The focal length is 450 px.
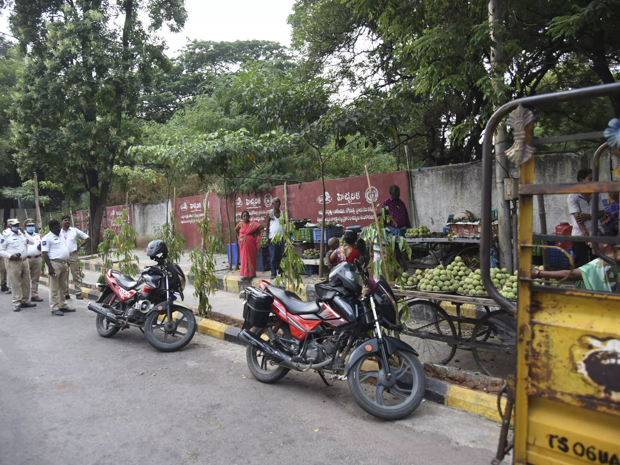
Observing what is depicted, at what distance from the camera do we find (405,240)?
14.9ft

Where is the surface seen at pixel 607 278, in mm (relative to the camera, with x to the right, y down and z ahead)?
(2399, 370, 3628)

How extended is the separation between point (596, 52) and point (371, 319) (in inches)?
314

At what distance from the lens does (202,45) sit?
102ft

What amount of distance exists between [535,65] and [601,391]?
8.25m

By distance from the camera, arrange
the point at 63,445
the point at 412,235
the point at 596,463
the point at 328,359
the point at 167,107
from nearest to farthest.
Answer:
the point at 596,463 < the point at 63,445 < the point at 328,359 < the point at 412,235 < the point at 167,107

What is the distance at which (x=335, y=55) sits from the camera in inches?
536

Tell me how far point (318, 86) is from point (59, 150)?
38.8 feet

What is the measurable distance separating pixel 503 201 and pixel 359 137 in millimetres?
3352

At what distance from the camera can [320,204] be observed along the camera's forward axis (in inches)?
458

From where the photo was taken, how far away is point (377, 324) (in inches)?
152

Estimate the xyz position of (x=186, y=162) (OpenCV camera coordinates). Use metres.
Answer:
(-2.67, -1.51, 9.63)

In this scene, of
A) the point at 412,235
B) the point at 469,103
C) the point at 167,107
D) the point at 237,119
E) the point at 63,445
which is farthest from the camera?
the point at 167,107

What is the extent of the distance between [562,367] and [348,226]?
9.00m

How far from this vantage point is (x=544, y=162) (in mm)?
8204

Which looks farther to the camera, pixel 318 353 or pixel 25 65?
pixel 25 65

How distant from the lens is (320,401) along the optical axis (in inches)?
164

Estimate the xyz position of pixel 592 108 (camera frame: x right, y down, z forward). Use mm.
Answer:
(7489, -3304, 11944)

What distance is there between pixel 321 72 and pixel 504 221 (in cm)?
918

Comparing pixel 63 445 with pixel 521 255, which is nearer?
pixel 521 255

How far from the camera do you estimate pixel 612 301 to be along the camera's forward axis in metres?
1.97

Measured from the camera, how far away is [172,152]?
960 centimetres

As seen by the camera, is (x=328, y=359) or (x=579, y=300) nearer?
(x=579, y=300)
